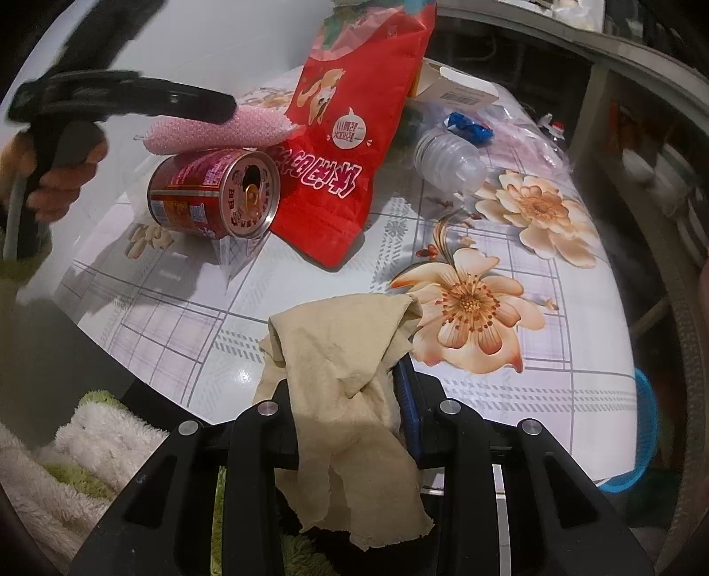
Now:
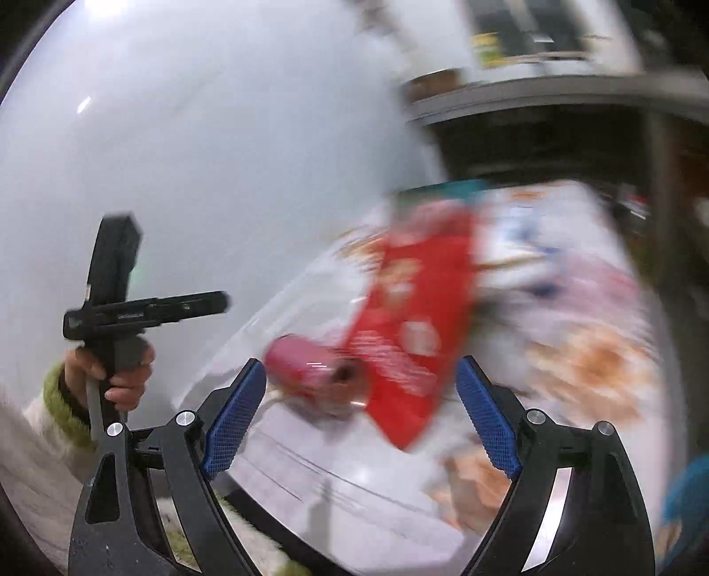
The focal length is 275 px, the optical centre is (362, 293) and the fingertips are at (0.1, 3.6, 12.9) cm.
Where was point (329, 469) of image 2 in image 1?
[230, 309]
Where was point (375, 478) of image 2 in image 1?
[288, 307]
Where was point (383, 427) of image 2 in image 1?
[298, 243]
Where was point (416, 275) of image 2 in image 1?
[347, 75]
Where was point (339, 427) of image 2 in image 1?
[244, 255]
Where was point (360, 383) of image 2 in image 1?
[273, 192]
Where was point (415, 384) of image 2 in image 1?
[341, 185]
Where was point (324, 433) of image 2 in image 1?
[225, 267]
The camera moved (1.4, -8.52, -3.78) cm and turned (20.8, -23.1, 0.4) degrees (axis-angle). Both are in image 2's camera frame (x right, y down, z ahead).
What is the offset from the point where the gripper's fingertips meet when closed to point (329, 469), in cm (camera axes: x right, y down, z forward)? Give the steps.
Match in image 1: (230, 309)
Lens distortion: too large to triangulate
Estimated depth: about 21.0 cm
Right of the camera: about -3.0 cm
Down from the camera: about 15.9 cm
From the fingertips = (right, down, depth) - fingertips = (-3.0, 15.9, 21.0) - (0.1, 3.6, 12.9) = (-3.1, 12.3, 8.1) cm
Would closing now pinch that exact spot? no
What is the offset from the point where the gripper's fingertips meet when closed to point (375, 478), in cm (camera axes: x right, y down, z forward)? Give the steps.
Match in image 1: (288, 307)
Lens distortion: too large to triangulate
Estimated depth: about 19.0 cm
Right of the camera: about 1.1 cm
Down from the camera: about 15.4 cm
From the fingertips = (right, down, depth) - fingertips = (1.1, 15.4, 19.0) - (0.1, 3.6, 12.9) = (1.0, 11.8, 6.1) cm
Would closing now pinch that exact spot? no
